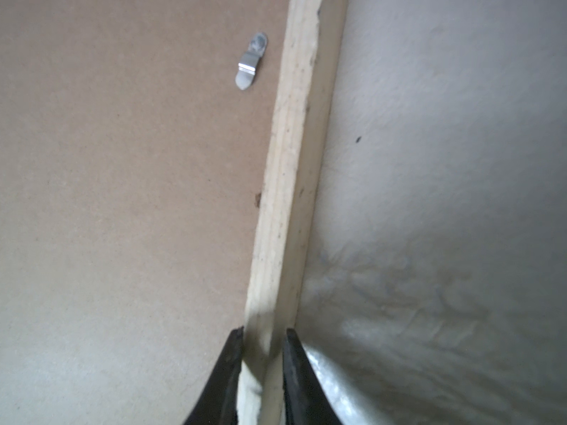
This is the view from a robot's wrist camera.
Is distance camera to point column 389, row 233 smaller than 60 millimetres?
no
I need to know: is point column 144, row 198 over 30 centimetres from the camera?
no
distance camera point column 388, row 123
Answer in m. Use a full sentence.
The estimated depth of point column 388, row 123 from the camera is 0.090 metres.
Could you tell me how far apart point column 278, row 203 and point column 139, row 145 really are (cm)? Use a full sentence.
The segment joining point column 278, row 203 and point column 139, row 145 has a length of 8.4 centimetres.
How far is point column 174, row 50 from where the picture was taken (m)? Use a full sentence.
The range from the camera to point column 174, row 50 is 0.115 metres.
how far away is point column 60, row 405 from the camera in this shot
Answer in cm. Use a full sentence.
The camera sees point column 60, row 405 at a depth of 13.2 centimetres.
